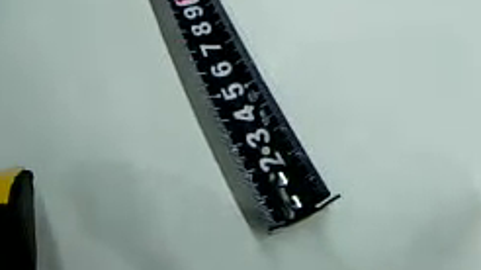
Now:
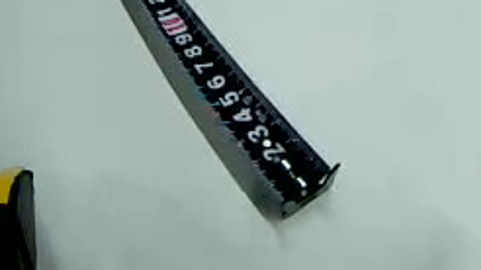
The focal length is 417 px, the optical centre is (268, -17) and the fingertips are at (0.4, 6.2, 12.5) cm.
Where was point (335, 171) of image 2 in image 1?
[334, 200]
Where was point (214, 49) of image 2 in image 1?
[224, 30]
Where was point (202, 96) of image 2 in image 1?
[203, 85]
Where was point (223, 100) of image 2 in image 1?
[226, 92]
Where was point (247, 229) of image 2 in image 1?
[238, 242]
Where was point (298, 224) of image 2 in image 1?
[286, 241]
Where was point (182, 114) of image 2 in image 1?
[182, 99]
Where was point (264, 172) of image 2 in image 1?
[257, 185]
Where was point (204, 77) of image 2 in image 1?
[209, 61]
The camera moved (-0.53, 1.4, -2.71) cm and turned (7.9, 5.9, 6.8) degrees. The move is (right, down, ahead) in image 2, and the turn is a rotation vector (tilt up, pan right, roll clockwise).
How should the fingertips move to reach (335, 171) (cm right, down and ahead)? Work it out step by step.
Same point in image 1: (334, 200)
Lens distortion: large, but it has little effect on this depth
With the camera's turn undone = (334, 200) rotated by (-7.9, -5.9, -6.8) degrees = (325, 267)
Disparity in y = 267 - 171 = 96 px
Pixels from centre = 267 - (-17) = 284 px
Depth = (focal length * move down - pixels from centre * move ahead) / disparity = (417 * 1.4 - 284 * (-2.71)) / 96 = (583.8 - (-769.64)) / 96 = 1353.44 / 96 = 14.1 cm
Right of the camera ~ 2.5 cm
Down from the camera ~ 6.9 cm
From the fingertips = (right, down, depth) - fingertips = (2.5, 6.9, 14.1) - (0.4, 6.2, 12.5) = (2.1, 0.7, 1.6) cm
Is that point where the fingertips would close? no
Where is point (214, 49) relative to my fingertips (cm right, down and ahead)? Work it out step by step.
Same point in image 1: (224, 30)
Lens distortion: small
With the camera's turn undone = (224, 30) rotated by (-7.9, -5.9, -6.8) degrees = (188, 98)
Disparity in y = 98 - 49 = 49 px
Pixels from centre = 98 - (-17) = 115 px
Depth = (focal length * move down - pixels from centre * move ahead) / disparity = (417 * 1.4 - 115 * (-2.71)) / 49 = (583.8 - (-311.65)) / 49 = 895.45 / 49 = 18.3 cm
Right of the camera = (x - centre x) * depth / focal length = (214 - 268) * 18.3 / 417 = -2.4 cm
Down from the camera = (y - centre y) * depth / focal length = (49 - (-17)) * 18.3 / 417 = 2.9 cm
From the fingertips = (right, down, depth) - fingertips = (-2.4, 2.9, 18.3) - (0.4, 6.2, 12.5) = (-2.8, -3.3, 5.8) cm
Is that point where the fingertips would close? no
